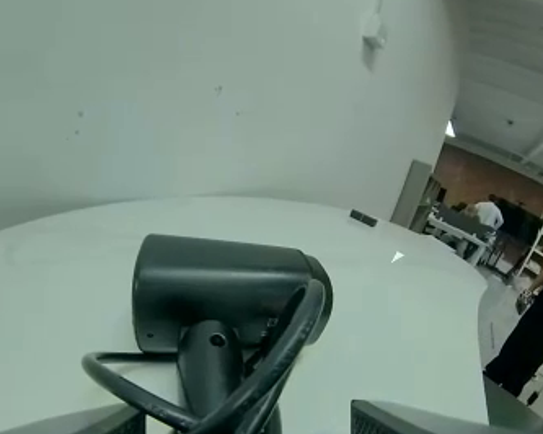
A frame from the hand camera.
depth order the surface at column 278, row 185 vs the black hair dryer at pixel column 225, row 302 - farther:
surface at column 278, row 185
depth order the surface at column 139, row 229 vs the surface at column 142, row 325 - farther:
surface at column 139, row 229
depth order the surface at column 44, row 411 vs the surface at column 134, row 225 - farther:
surface at column 134, row 225
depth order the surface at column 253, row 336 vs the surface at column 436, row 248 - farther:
surface at column 436, row 248
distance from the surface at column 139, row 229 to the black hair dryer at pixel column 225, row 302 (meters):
0.250
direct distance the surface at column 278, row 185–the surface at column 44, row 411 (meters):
0.686
